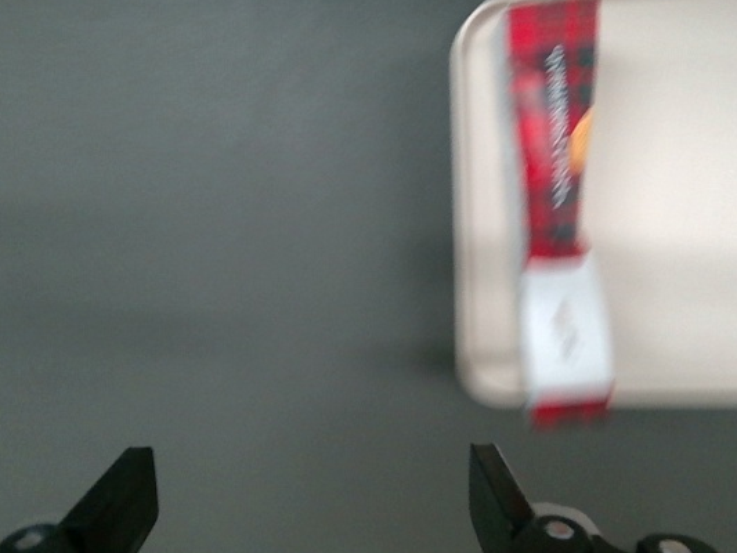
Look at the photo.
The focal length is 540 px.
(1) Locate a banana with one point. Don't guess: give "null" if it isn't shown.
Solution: null
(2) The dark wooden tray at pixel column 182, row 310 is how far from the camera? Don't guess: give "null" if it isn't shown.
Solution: null
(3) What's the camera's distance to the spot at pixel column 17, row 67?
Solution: around 37.0 cm
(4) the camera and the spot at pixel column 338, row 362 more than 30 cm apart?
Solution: yep
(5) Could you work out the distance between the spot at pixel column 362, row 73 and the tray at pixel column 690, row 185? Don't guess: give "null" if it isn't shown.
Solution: around 22.1 cm
